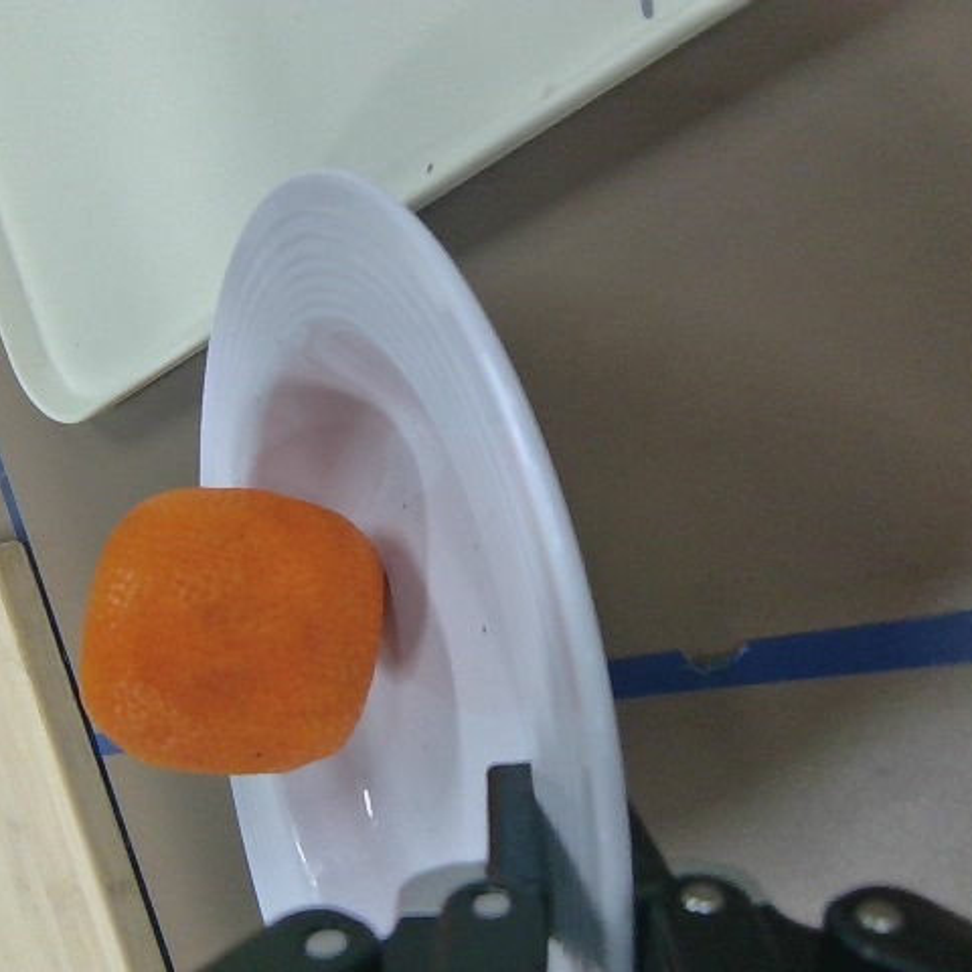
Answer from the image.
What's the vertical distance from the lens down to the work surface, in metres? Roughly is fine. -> 0.18 meters.
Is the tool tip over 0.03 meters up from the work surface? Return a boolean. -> True.
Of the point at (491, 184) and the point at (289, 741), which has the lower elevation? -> The point at (491, 184).
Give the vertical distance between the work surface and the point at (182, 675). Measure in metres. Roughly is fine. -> 0.08 meters.
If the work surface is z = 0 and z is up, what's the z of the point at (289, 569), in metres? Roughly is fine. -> 0.05 meters.
